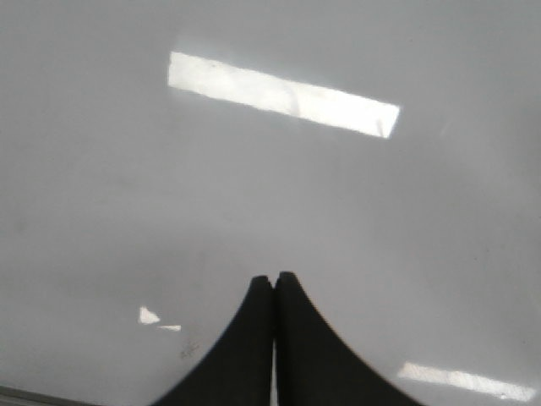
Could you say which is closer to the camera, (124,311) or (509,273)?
(124,311)

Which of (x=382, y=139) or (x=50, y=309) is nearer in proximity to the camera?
(x=50, y=309)

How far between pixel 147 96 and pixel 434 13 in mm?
155

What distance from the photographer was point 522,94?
8.56 inches

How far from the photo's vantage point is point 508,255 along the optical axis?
19.7cm

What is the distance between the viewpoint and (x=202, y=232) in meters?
0.18

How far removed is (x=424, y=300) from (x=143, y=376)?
0.12 metres

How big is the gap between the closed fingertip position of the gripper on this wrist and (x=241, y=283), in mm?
64

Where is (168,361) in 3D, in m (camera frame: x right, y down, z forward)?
(-0.043, 0.068, 0.169)

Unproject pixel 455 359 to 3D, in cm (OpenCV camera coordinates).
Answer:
(8.0, 7.2, 18.3)

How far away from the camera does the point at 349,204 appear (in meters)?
0.19

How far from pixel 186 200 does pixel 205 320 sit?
0.172 feet

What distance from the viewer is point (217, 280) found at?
0.584ft

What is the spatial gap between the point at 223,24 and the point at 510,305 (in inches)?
7.53

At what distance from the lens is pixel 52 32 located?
0.20 metres

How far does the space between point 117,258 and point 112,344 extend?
0.03 metres

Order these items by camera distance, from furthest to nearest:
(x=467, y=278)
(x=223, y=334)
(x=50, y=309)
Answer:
(x=467, y=278)
(x=50, y=309)
(x=223, y=334)

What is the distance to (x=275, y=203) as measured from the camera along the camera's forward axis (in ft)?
0.62

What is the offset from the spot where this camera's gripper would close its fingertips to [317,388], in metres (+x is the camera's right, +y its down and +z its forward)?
(0.006, -0.002, -0.053)

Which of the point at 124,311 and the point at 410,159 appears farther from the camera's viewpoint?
the point at 410,159

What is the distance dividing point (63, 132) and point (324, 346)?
159 mm

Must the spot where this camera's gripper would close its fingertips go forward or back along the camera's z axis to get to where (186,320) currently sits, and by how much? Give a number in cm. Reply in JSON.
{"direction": "forward", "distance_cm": 5.6}

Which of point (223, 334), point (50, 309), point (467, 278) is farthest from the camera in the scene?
point (467, 278)

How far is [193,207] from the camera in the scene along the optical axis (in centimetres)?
18.4

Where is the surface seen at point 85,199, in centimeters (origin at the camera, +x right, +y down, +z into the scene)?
(-8.1, 0.2, 18.0)

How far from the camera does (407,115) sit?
20.7cm

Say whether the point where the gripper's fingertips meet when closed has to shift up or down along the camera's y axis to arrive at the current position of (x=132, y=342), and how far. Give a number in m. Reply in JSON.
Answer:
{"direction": "down", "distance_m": 0.028}
